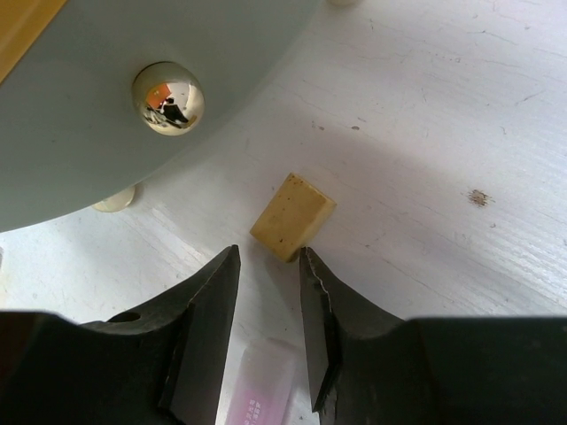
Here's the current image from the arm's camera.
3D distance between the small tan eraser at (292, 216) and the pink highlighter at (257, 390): 75 millimetres
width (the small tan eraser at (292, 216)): 24 millimetres
